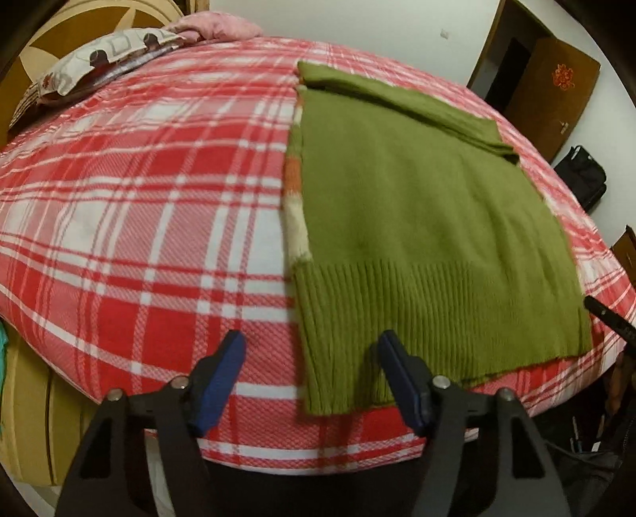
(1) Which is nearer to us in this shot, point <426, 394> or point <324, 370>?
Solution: It looks like point <426, 394> is nearer.
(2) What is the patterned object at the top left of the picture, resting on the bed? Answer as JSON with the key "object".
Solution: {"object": "pillow"}
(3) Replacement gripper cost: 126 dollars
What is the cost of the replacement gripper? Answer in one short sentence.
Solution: The replacement gripper costs 126 dollars.
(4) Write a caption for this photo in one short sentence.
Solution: A green knit garment lies on a bed with a red and white plaid sheet, in front of black grippers.
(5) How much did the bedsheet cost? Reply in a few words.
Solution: Can't tell from the photo.
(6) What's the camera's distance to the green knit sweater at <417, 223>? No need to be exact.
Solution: 143 mm from the camera.
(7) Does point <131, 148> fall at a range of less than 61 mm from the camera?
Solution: no
